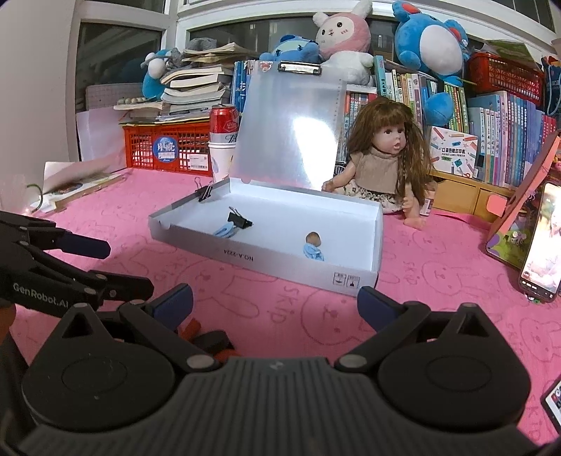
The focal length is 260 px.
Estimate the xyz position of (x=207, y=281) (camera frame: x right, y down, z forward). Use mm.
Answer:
(-78, 64, 277)

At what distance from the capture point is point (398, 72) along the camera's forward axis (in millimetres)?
506

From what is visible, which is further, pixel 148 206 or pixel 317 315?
pixel 148 206

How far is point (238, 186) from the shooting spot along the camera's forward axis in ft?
1.732

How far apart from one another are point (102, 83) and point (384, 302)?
92.8cm

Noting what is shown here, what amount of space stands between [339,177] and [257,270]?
0.308 m

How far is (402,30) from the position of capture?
452 mm

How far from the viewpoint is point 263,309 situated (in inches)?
9.59

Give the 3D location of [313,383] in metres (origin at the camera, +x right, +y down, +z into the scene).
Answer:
(0.008, 0.035, 0.049)

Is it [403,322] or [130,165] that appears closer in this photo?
[403,322]

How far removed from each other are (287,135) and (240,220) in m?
0.262

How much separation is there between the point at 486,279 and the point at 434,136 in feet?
1.104

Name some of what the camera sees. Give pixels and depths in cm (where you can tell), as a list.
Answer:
- shallow white box [252, 261]: 29.1 cm
- black binder clip [239, 219]: 39.2 cm
- blue hair clip [224, 230]
- brown wooden ball [312, 237]: 35.1 cm

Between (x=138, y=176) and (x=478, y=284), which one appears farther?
(x=138, y=176)

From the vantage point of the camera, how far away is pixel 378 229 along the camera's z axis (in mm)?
368

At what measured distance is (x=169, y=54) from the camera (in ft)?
2.157

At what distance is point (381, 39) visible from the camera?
0.569 m

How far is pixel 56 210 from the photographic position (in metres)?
0.425
